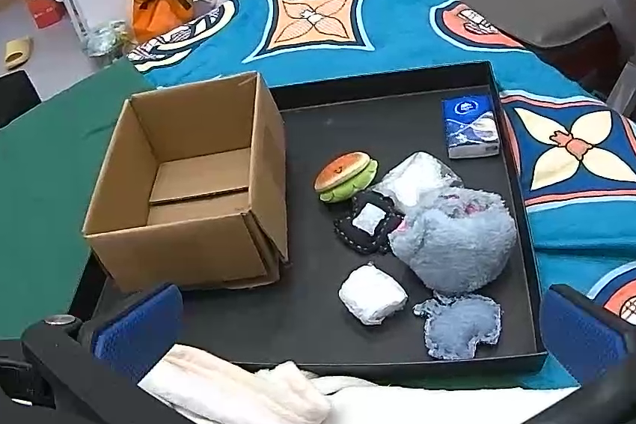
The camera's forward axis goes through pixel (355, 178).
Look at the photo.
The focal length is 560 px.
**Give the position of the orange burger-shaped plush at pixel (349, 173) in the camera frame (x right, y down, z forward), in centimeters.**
[-0.9, 2.1, 52.1]

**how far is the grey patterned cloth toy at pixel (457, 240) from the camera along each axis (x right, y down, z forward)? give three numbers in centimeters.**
[7.5, 6.9, 41.9]

